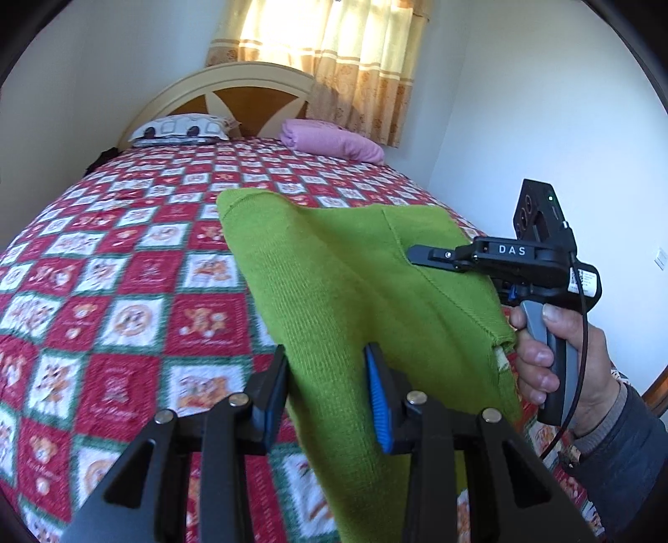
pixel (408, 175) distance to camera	2024 millimetres.
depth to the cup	Cup not found.
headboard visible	Yes.
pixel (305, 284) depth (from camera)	131 millimetres.
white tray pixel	No white tray in view.
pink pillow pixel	(330, 140)
